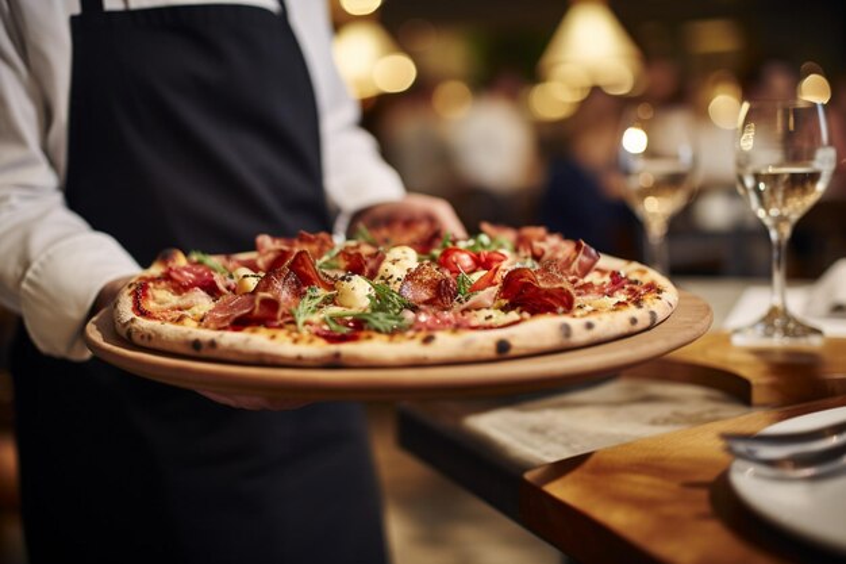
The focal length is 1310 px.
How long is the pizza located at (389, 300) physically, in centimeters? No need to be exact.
34 cm
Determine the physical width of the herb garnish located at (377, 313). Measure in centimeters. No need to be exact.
3 cm
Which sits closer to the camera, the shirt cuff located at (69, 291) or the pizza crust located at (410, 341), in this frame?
the pizza crust
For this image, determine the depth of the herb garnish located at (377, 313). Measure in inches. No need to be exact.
30 in
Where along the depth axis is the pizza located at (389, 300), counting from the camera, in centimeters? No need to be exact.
79 cm
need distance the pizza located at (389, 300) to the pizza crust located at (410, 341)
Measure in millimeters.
70 mm
